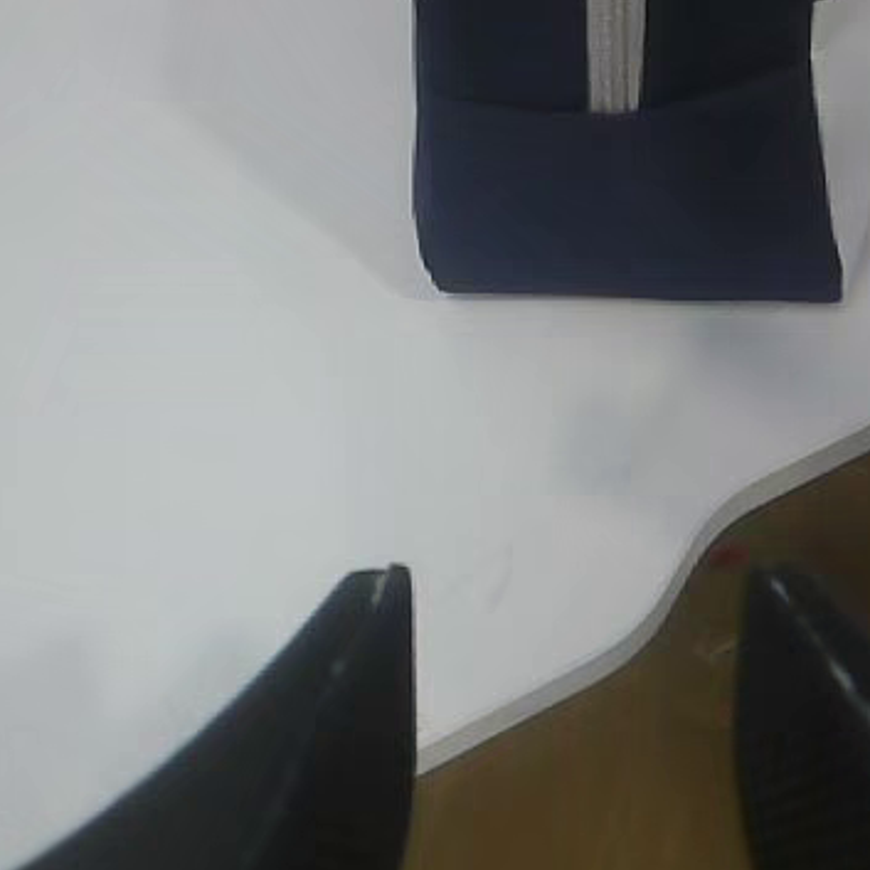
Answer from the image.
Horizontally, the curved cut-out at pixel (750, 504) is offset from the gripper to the right.
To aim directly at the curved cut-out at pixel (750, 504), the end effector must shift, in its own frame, down.
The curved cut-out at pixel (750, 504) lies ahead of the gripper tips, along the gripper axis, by 18.3 cm.
